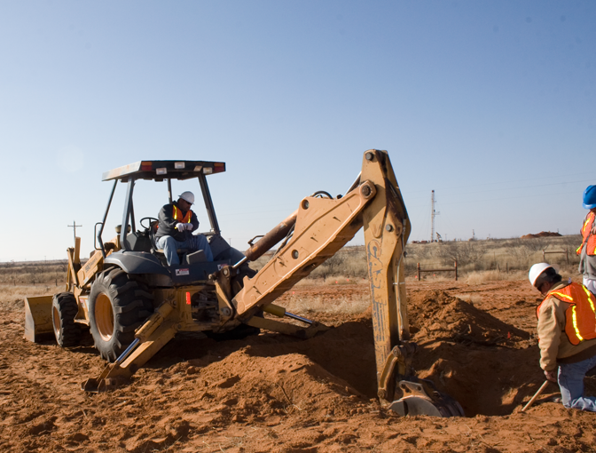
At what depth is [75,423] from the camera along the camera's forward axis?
475 cm

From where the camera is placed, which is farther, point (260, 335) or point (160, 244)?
point (260, 335)

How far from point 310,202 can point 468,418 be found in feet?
8.06

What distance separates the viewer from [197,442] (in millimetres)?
3963

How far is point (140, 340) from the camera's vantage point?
21.5 ft

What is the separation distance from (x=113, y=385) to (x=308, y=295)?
12087 mm

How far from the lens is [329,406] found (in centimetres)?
450

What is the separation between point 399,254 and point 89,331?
22.8 feet

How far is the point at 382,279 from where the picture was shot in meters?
4.50

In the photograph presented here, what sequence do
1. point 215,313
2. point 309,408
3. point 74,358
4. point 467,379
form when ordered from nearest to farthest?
1. point 309,408
2. point 467,379
3. point 215,313
4. point 74,358

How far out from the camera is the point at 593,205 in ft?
17.2

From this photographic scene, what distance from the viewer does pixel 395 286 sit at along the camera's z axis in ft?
14.8

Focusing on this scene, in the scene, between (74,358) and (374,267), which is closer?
(374,267)

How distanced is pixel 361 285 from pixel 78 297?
1391 cm

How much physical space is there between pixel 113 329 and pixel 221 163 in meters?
2.94

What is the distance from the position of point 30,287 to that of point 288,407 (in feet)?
86.2

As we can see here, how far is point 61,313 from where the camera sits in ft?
28.7

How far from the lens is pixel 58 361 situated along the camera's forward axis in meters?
7.89

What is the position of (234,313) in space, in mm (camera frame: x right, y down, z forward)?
(-799, 1090, 6402)

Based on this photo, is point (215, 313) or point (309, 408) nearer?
point (309, 408)

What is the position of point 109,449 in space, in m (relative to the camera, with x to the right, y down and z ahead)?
(-1.49, 1.76, 4.02)

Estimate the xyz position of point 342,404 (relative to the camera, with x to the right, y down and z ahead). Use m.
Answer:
(0.39, 1.57, 4.48)

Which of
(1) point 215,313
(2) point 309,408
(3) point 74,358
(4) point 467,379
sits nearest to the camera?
(2) point 309,408
